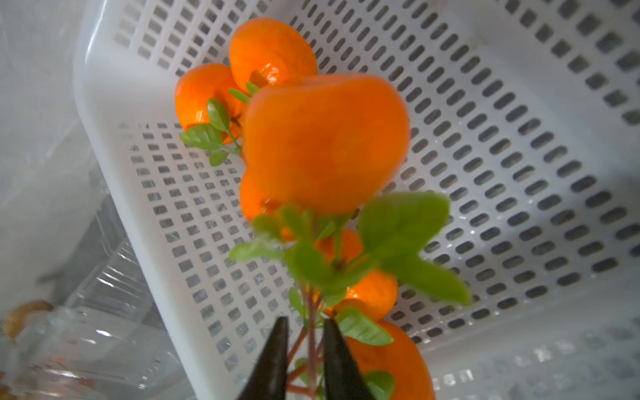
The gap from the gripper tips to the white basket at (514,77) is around 16.8 cm.
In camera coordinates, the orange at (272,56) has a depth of 13.4 cm.
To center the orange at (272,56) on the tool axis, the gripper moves 2.3 cm to the left and 10.0 cm up.
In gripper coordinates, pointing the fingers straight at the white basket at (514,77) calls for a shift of 11.6 cm to the right and 9.0 cm up.
